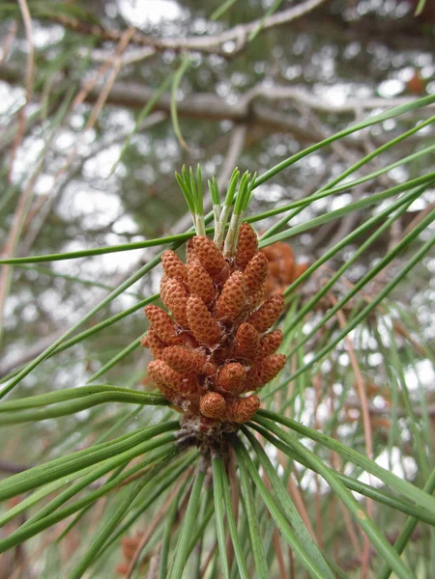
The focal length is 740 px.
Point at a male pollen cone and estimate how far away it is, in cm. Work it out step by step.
Position in the image: (215, 333)
Opposite edges: (209, 431), (244, 223)
Size in the image = sqrt((244 - 209)^2 + (431 - 223)^2) = 211 px
Real size: about 5.3 cm
Distance = focal length * real size / size in the image = 740 * 5.3 / 211 = 18.6 cm
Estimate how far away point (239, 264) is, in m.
0.189
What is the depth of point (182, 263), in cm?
19.1
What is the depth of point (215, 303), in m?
0.187
